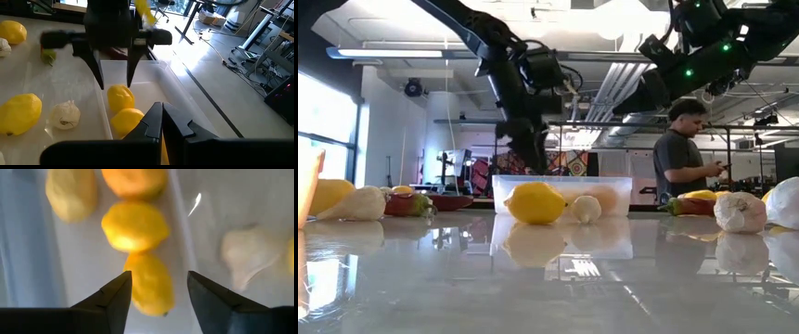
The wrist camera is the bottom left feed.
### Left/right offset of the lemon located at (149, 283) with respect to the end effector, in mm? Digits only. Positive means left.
+9

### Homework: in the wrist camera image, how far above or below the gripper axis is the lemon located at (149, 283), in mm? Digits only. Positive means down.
+16

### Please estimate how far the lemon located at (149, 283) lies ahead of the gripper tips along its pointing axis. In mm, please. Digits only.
21

